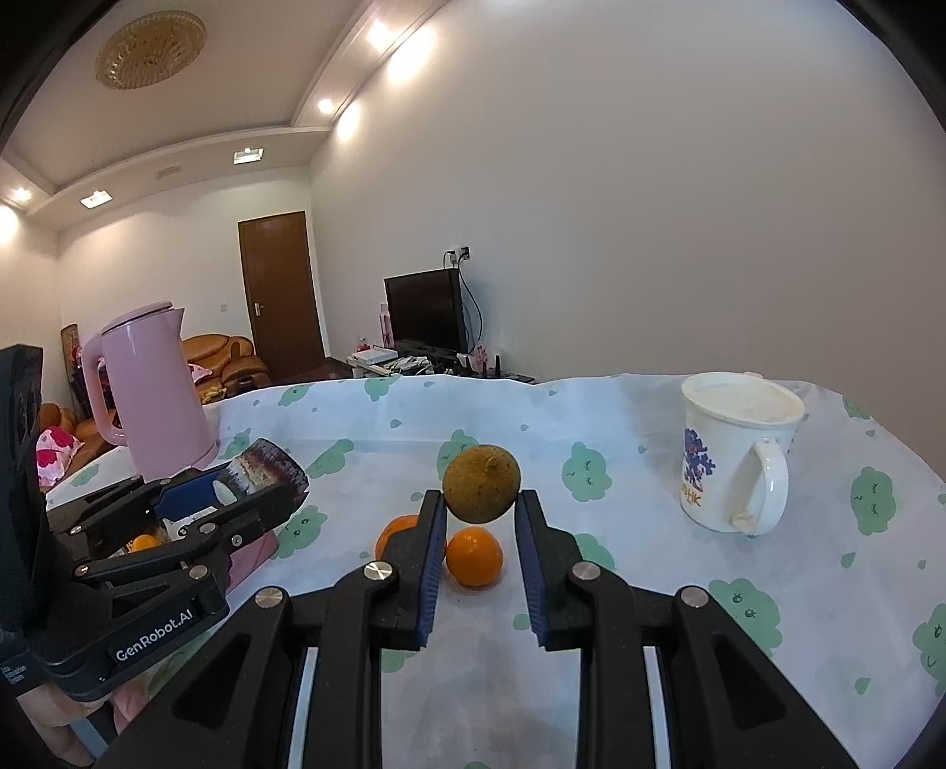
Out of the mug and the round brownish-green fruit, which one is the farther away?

The mug, I'd say.

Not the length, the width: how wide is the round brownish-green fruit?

Around 2.5 cm across.

